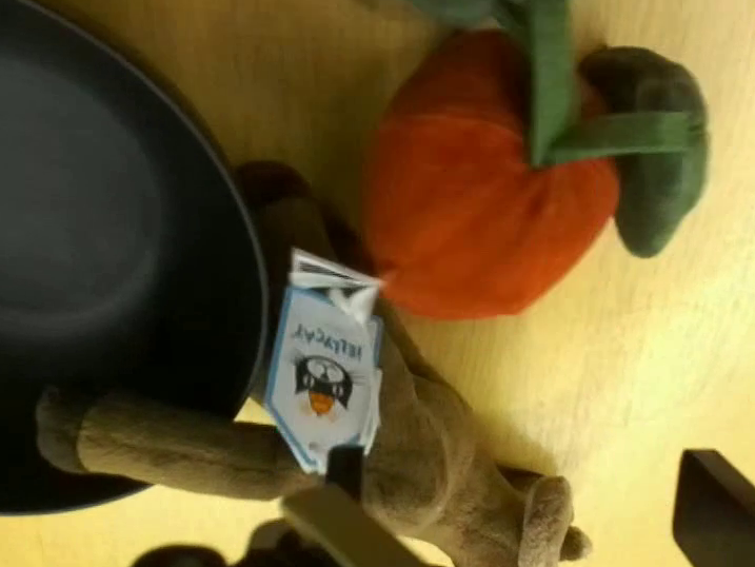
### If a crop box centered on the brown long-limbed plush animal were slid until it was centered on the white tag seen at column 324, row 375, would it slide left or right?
left

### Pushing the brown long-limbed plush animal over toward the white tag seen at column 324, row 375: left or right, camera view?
left

